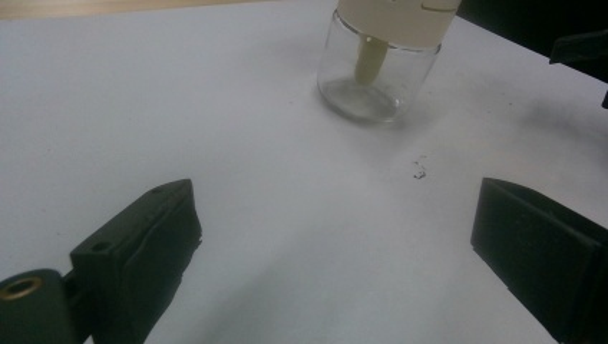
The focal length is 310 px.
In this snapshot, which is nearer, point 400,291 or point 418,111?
point 400,291

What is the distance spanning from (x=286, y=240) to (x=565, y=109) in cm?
39.5

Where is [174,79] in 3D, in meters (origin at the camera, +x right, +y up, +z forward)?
(-0.103, 0.074, 0.249)

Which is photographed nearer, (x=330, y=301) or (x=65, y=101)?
(x=330, y=301)

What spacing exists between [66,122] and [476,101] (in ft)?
1.21

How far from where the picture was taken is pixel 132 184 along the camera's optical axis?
17.3 centimetres

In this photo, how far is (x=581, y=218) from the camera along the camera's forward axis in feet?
0.22

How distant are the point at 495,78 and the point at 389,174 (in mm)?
272

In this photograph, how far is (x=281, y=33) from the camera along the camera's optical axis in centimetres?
35.1

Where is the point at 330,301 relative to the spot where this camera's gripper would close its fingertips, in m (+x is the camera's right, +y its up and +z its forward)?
(0.003, -0.057, 0.038)

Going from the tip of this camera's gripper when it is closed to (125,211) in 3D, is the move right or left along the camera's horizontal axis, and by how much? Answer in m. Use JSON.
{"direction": "left", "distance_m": 0.052}

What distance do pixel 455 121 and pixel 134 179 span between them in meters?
0.28

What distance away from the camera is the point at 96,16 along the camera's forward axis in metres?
0.29

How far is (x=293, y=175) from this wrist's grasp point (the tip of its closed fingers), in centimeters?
9.2

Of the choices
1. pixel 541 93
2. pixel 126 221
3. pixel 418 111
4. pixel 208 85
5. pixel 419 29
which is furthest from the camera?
pixel 541 93

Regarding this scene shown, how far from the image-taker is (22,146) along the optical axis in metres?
0.17

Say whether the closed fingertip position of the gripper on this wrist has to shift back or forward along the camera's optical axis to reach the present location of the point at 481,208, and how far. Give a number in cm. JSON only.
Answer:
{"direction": "back", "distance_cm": 2.4}

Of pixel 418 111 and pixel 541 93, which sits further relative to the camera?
pixel 541 93

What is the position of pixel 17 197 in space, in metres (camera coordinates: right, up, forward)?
(-0.142, -0.013, 0.154)

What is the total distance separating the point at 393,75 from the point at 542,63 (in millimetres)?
402

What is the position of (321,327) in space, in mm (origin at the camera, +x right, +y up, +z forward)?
(9, -71, 141)

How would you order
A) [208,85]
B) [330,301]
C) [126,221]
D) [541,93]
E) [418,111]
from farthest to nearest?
1. [541,93]
2. [418,111]
3. [208,85]
4. [330,301]
5. [126,221]

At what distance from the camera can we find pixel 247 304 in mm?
141

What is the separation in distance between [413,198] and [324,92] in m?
0.11

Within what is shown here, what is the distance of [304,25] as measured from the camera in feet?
1.25

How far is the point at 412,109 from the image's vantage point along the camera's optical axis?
0.29 m

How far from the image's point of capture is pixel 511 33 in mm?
594
